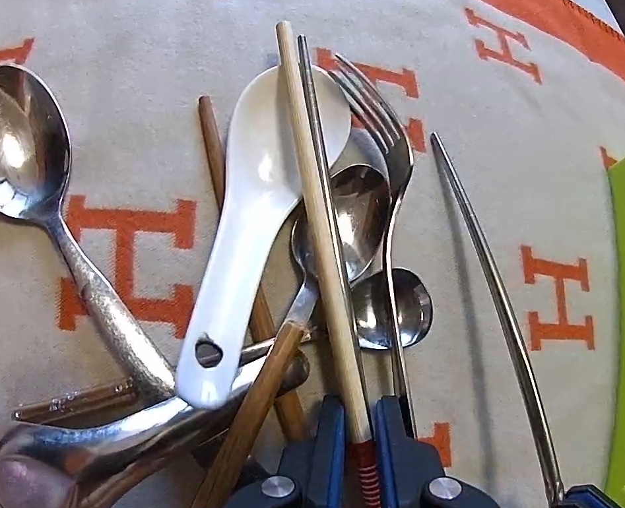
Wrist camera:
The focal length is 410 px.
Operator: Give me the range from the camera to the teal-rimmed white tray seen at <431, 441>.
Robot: not found
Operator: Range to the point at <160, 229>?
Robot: approx. 124 mm
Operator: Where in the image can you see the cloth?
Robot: <486, 78>
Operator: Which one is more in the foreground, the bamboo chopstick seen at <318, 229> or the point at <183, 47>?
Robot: the bamboo chopstick seen at <318, 229>
